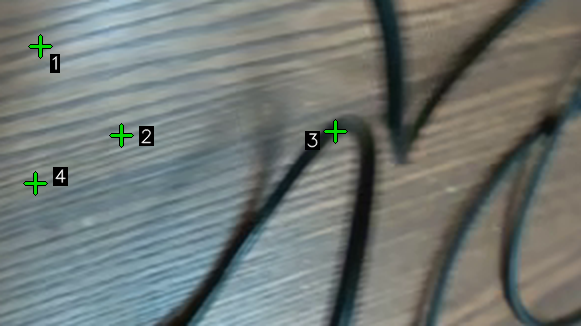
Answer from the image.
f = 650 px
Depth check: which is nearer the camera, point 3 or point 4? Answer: point 4
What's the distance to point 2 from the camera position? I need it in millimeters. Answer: 187
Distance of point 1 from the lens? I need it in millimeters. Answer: 171
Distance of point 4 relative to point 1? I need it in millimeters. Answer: 39
